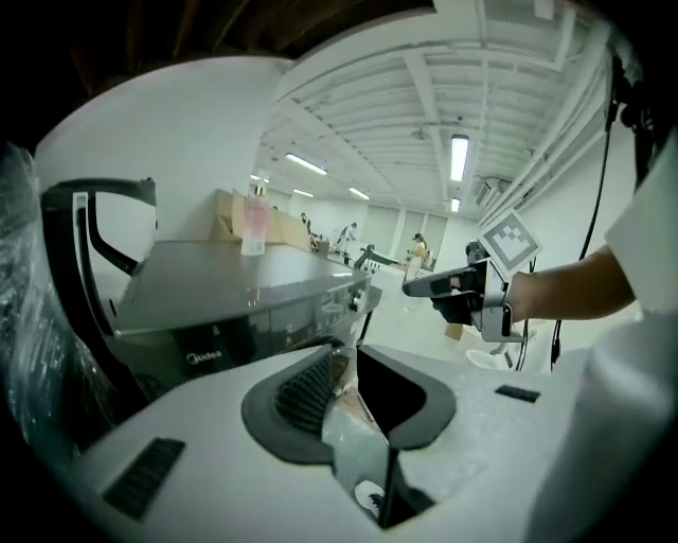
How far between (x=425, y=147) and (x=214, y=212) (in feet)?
9.575

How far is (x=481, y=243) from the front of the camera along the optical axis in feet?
0.487

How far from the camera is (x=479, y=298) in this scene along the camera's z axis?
0.163 m

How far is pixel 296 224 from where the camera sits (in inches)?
39.85

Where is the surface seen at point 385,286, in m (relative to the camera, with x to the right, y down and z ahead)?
(0.999, 0.402, 3.499)

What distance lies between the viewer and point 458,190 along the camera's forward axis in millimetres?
3006

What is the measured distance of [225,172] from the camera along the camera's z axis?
979 millimetres

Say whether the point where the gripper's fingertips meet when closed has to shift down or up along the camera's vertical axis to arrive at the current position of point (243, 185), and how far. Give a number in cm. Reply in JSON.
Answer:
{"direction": "up", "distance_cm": 77.3}

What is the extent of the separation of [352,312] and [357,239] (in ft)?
17.966

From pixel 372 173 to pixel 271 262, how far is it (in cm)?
407.9

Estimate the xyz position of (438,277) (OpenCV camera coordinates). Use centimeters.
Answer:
(12.8, 1.1, 19.1)

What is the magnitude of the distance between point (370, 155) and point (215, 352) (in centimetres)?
367.0

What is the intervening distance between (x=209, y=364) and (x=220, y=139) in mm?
1474

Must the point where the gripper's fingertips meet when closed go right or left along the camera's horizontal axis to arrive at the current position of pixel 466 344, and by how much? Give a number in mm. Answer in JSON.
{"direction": "right", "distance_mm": 1760}

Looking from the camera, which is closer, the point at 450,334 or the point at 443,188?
the point at 450,334

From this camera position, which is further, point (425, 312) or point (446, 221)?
point (446, 221)

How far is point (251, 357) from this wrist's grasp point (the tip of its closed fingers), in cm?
19.3

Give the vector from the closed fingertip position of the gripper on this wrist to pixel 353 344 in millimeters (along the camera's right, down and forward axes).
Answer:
(36, 208, 414)

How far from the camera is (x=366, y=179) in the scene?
4.141m

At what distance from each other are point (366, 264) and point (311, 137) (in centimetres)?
286.5

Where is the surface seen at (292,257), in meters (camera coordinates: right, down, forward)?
(-0.167, -0.042, 0.545)

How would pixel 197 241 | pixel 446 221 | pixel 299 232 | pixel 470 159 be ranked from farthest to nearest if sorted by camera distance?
pixel 446 221 → pixel 470 159 → pixel 299 232 → pixel 197 241

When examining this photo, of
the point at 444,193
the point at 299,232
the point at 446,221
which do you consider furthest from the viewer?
the point at 446,221

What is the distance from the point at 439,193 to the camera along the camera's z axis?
357.8 cm

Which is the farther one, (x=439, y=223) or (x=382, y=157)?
(x=439, y=223)

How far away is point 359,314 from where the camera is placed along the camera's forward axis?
0.505m

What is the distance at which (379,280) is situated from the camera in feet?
11.608
